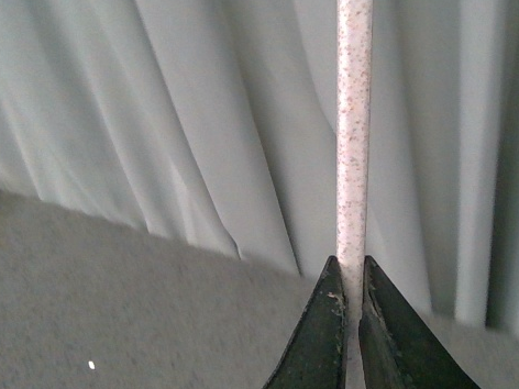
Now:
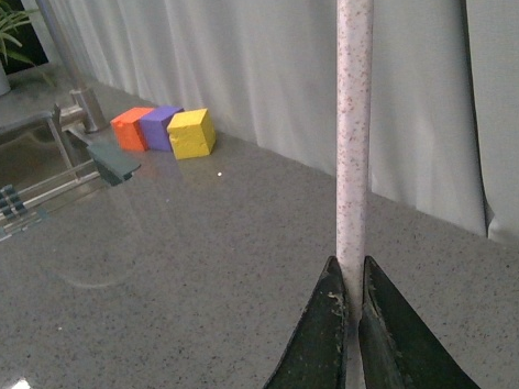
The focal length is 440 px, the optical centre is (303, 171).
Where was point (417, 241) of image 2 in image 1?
[184, 275]
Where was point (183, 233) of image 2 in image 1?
out of view
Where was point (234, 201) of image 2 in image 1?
[9, 265]
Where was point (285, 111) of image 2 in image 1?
[55, 168]
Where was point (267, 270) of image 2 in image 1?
[39, 333]
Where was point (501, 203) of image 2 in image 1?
[239, 236]
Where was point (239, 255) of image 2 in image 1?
[9, 323]
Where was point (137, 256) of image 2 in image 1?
out of view
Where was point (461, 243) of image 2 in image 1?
[220, 271]
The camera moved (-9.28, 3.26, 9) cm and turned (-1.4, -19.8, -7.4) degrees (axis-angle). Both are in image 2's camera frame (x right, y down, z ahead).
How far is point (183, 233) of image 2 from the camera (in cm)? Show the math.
Same point in image 1: out of view, so can't triangulate
Depth by eye: about 55.0 cm
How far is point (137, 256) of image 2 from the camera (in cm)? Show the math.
Same point in image 1: out of view, so can't triangulate
Depth by eye: about 52.6 cm
